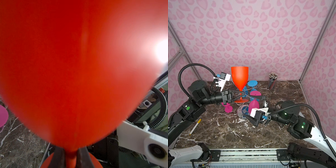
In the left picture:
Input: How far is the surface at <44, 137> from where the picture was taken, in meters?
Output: Looks like 0.063m.
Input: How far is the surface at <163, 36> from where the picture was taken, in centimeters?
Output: The depth is 6.1cm.
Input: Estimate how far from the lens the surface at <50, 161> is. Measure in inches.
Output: Estimated at 2.4in.
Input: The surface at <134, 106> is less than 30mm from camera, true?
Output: no
